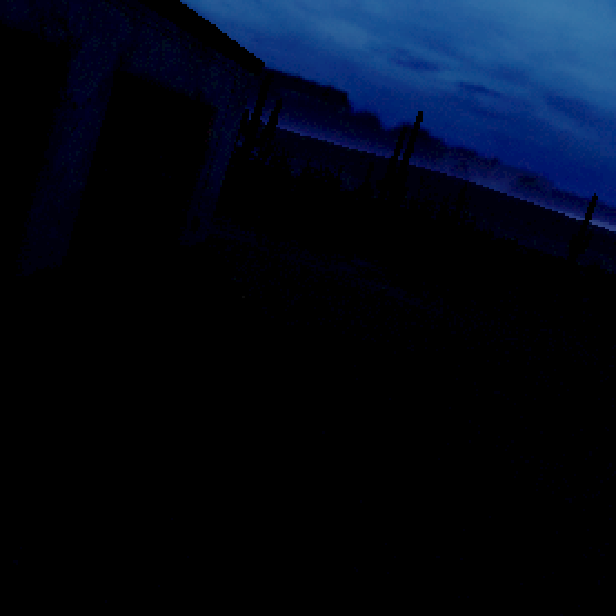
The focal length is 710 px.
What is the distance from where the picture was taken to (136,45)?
25.5 feet

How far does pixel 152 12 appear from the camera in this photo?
7830mm

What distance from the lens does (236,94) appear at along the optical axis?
460 inches

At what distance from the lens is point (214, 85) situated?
1055cm

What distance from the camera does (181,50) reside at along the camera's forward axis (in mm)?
8952

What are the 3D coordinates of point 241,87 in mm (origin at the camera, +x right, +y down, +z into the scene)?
(-1238, -3831, 11774)

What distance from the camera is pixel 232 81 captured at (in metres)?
11.2

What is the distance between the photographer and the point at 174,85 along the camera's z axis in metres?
9.16

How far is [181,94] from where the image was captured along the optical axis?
947 centimetres

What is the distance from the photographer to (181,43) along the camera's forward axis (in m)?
8.83
